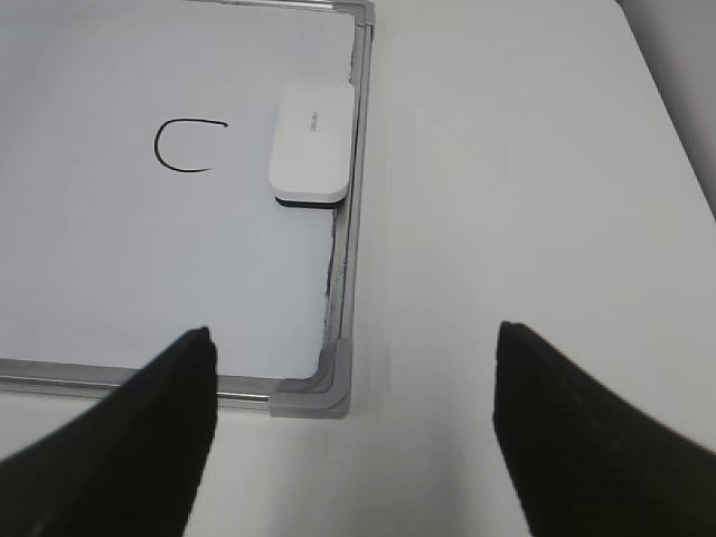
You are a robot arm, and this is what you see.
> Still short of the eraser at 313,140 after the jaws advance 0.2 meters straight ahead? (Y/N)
Y
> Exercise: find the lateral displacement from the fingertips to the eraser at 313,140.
left 27 millimeters
